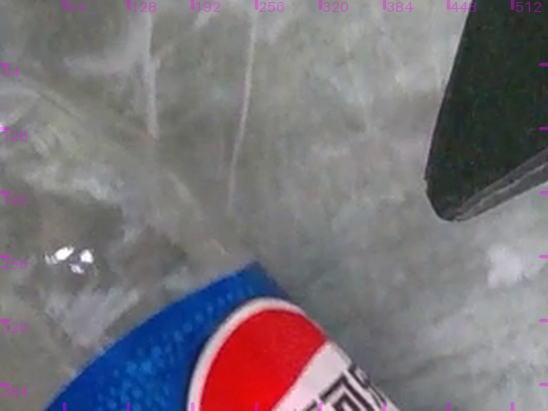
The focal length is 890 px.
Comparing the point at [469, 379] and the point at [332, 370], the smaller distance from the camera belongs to the point at [332, 370].
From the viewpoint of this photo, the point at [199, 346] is 6.2 inches away.
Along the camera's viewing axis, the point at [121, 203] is 6.9 inches out.
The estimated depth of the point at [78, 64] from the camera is 8.4 inches.
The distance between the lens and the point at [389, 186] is 7.8 inches.
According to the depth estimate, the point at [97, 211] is 6.9 inches from the camera.
